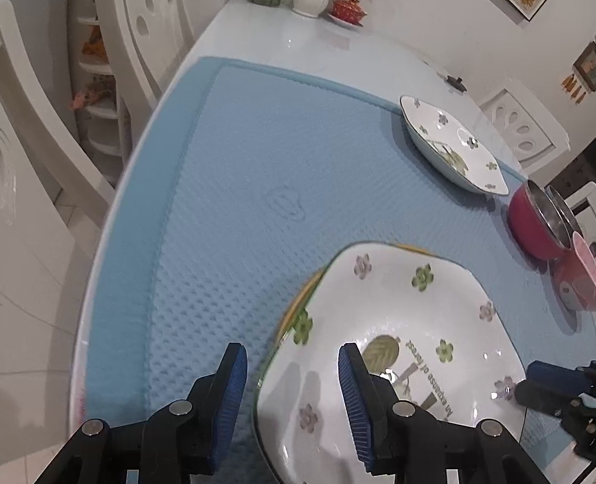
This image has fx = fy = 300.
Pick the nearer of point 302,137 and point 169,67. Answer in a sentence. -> That's point 302,137.
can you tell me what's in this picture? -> black gripper fingers are over a table with a blue covering, with flower-patterned white dishes, some pink and metal bowls or cups, and white chairs around it.
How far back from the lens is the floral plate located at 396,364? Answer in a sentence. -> The depth is 0.156 metres.
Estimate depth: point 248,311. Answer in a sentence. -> It's about 0.161 metres away.
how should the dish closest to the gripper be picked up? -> grip it gently by the rim and keep it level so it doesn't slip or chip.
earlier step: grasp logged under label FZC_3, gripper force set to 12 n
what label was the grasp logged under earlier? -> it was FZC_3
